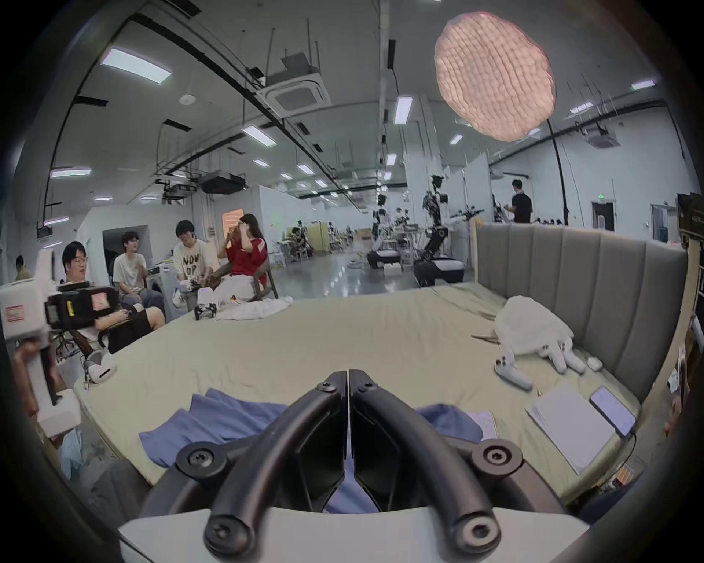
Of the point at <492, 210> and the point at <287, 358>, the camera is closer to the point at <287, 358>.
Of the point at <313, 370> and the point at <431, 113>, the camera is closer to the point at <313, 370>.
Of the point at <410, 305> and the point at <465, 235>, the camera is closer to the point at <410, 305>.
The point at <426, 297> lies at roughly 102.4cm from the camera.
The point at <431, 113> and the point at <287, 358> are 739.6cm apart.
